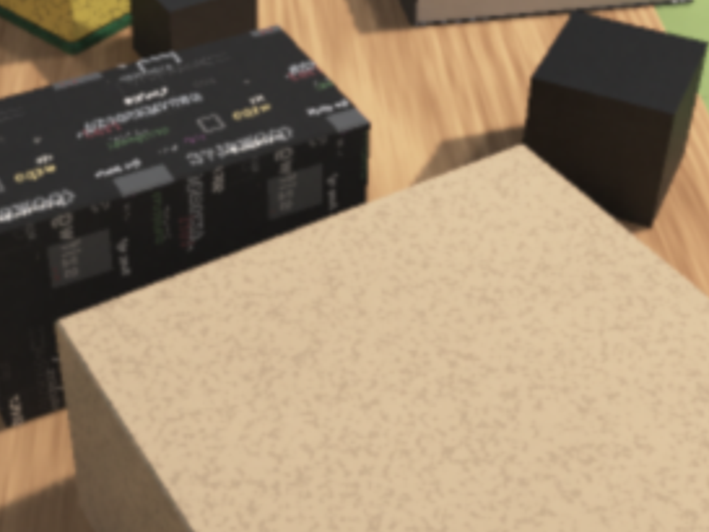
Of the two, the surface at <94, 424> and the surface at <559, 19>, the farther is the surface at <559, 19>.
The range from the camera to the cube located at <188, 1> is 51.1 cm.
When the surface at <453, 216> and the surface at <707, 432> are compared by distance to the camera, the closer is the surface at <707, 432>.
